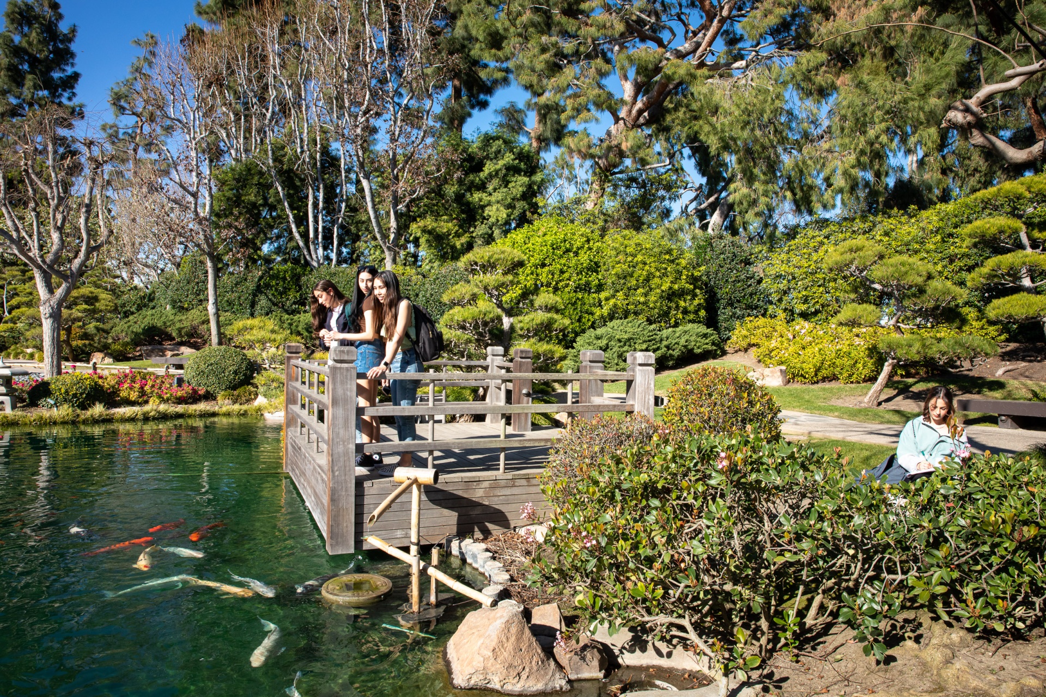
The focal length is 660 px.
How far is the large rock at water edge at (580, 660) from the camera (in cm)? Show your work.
Opposite edges: (554, 657), (607, 657)
Real size ≈ 31.4 cm
Apparent size = 607 - 554 = 53 px
Depth = focal length × real size / apparent size = 660 × 31.4 / 53 = 391.0 cm
